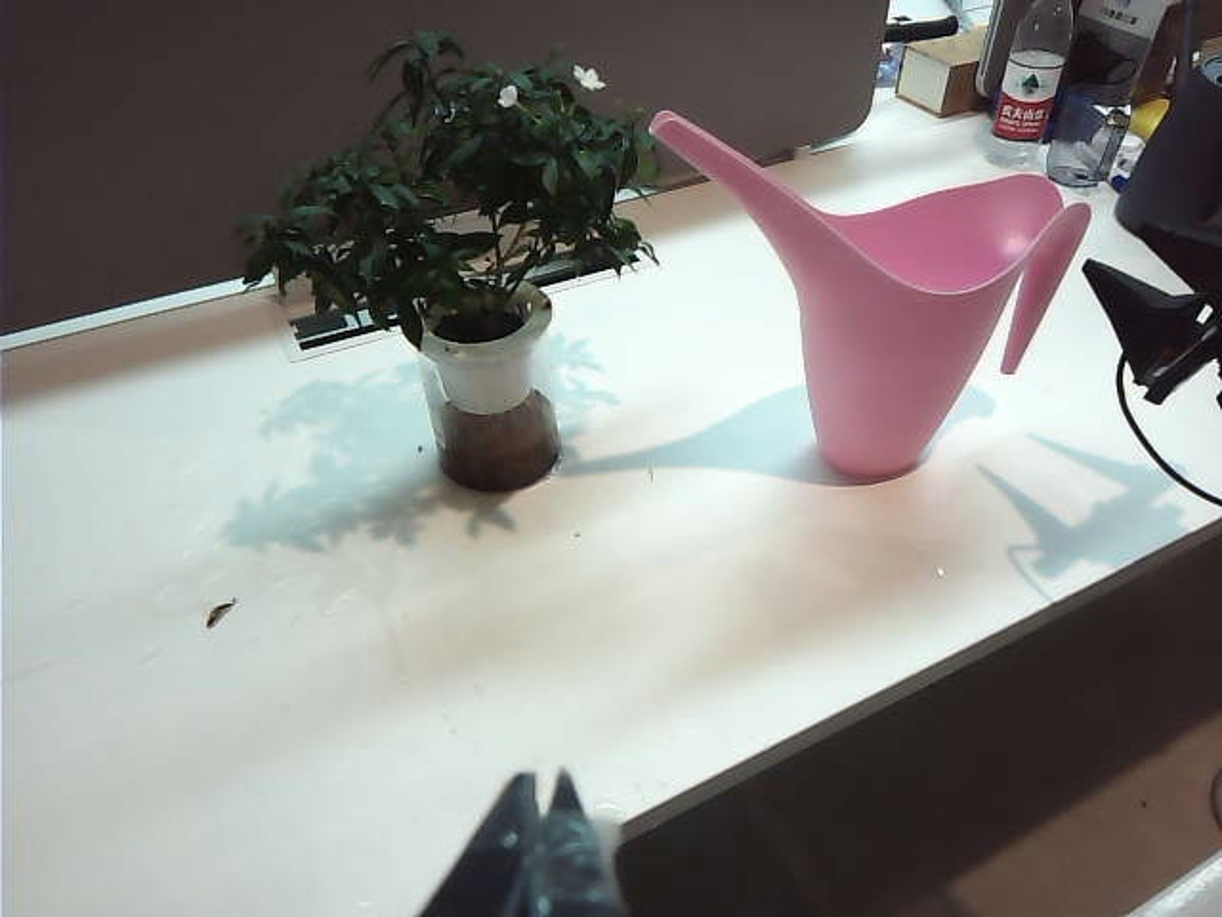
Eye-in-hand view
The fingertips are 39.4 cm off the work surface.
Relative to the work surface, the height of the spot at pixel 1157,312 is 19.3 cm.
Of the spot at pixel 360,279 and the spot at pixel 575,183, the spot at pixel 360,279 is lower.
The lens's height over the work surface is 48.6 cm.
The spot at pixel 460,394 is 8.8 cm above the work surface.
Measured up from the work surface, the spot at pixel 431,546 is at 0.0 cm.
